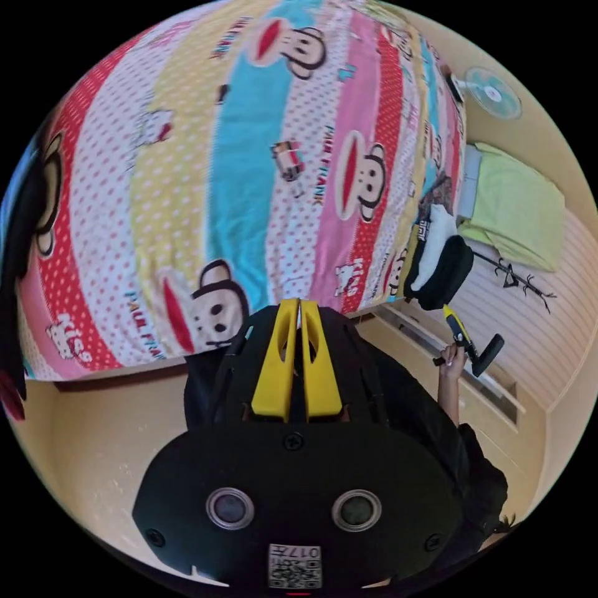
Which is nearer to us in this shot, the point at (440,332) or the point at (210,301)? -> point at (210,301)
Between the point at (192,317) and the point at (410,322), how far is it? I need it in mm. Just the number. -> 1891
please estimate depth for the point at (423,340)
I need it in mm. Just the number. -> 1529
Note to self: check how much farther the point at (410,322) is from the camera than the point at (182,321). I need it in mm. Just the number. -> 1367
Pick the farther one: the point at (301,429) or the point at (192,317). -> point at (192,317)
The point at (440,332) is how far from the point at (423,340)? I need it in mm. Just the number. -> 318
